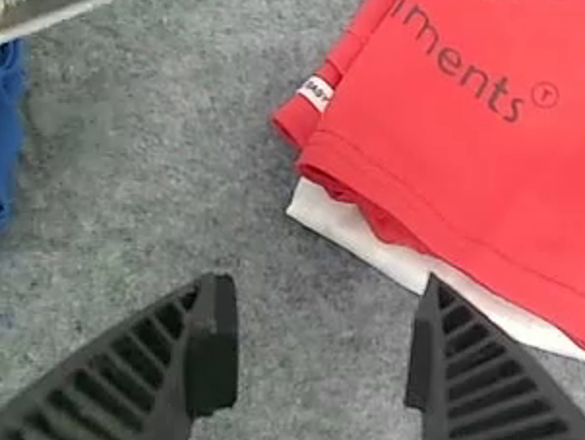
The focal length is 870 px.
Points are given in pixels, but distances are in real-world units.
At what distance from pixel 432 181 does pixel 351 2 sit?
10.4 cm

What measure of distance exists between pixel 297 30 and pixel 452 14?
6.8 centimetres

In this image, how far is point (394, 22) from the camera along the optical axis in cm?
35.5

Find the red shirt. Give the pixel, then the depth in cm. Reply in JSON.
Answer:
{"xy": [512, 109], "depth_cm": 36.7}

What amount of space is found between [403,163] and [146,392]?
0.799 feet

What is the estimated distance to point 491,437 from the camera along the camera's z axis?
0.099m

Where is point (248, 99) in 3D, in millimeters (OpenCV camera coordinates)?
(-18, -50, 363)

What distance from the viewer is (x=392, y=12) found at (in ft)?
1.166

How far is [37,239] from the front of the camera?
1.052 feet

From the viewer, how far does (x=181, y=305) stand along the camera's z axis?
12.3 centimetres

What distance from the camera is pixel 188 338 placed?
116 millimetres

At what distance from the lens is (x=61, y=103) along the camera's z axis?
0.338m

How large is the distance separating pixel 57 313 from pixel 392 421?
0.132 meters

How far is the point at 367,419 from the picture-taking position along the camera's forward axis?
336 millimetres

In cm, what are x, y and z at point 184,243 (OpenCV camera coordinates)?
(-4.1, 0.9, 33.6)
